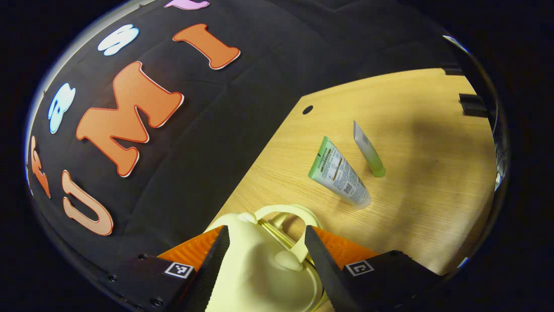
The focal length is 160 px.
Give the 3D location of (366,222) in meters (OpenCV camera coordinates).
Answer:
(0.147, 0.119, 0.209)

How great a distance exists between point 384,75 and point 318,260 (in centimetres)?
63.2

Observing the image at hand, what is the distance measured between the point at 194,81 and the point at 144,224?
673 mm

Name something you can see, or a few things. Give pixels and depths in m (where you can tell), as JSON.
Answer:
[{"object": "slimmer clear tube", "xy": [368, 148]}, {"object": "cream suitcase", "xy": [256, 287]}, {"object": "green tube", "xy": [340, 175], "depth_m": 0.176}, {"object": "pale wooden counter", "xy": [412, 126]}]

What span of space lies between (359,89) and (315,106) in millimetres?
199

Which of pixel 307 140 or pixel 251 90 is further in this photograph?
pixel 251 90

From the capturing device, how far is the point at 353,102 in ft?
1.471

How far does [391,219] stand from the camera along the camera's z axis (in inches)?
7.07

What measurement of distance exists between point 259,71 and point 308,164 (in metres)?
0.499

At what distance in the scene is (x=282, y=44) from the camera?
24.41 inches

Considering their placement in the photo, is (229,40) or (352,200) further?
(229,40)

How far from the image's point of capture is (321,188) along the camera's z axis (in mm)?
332

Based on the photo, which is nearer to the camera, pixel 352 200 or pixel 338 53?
pixel 352 200

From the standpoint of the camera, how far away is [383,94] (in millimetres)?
364

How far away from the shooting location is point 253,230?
0.213 metres

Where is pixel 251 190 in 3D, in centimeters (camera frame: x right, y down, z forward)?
(-8.8, 13.6, 54.0)

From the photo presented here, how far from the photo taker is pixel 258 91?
61.6 centimetres

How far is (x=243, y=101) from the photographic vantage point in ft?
1.935
